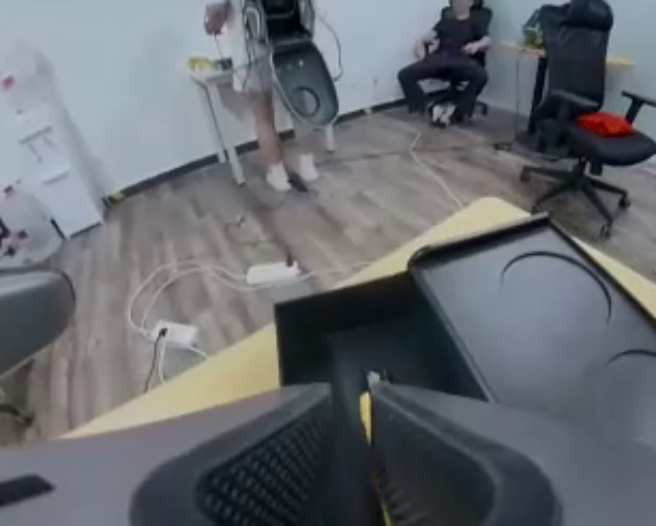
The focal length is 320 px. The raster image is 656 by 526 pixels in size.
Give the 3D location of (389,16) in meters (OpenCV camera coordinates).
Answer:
(0.504, -2.132, 2.322)

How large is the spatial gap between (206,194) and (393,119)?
5.705ft

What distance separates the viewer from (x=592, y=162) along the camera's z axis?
3.756 feet

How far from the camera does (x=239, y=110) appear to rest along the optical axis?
2304 millimetres

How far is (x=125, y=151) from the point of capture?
81.05 inches

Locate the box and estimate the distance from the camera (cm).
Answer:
(356, 318), 26.2 cm

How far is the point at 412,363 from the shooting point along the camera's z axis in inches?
9.48

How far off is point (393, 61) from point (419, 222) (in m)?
1.975

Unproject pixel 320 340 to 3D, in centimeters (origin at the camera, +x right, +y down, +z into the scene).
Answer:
(-0.6, 6.4, 26.6)

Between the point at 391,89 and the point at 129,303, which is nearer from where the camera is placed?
the point at 129,303

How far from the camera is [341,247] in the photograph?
1478 millimetres

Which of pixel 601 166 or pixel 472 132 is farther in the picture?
pixel 472 132

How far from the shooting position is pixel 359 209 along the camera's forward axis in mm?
1690

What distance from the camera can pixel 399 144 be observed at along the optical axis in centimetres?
225.0

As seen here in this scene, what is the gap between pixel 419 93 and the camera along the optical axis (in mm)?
2521

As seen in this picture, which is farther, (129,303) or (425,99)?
(425,99)

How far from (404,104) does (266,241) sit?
2250mm

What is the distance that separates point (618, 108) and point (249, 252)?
2900 millimetres
